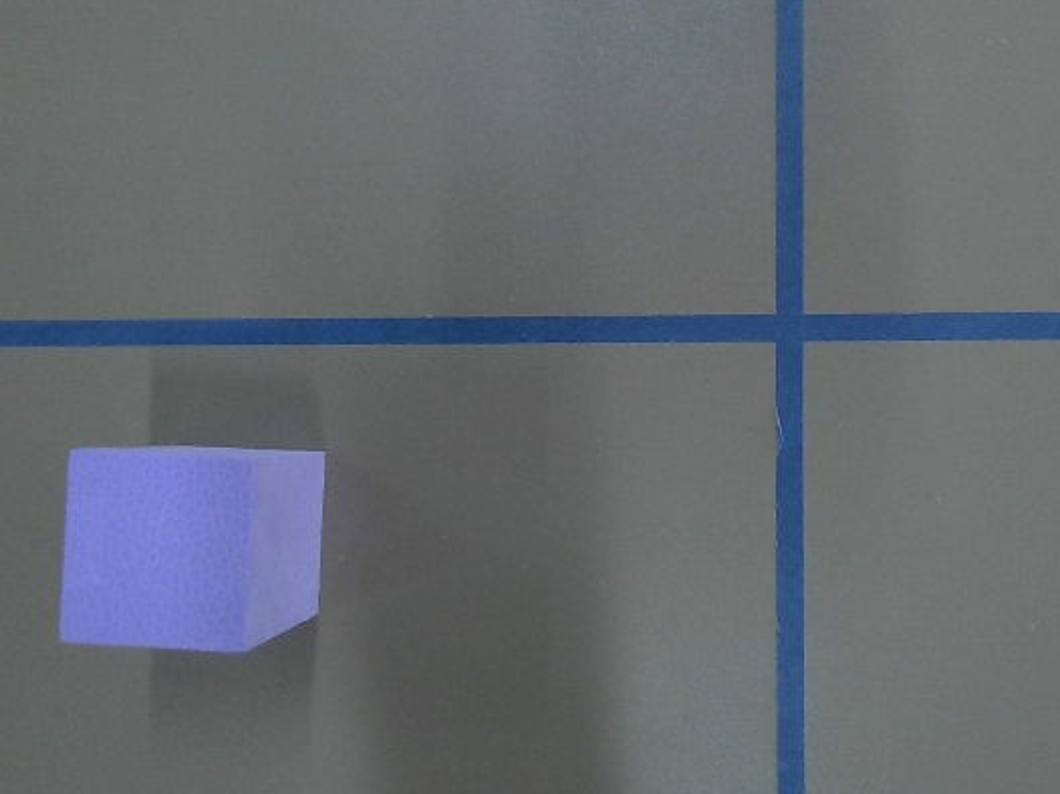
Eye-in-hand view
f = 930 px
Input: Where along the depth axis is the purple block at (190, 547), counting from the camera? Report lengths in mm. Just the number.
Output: 289
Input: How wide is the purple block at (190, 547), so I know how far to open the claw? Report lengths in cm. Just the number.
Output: 8.3
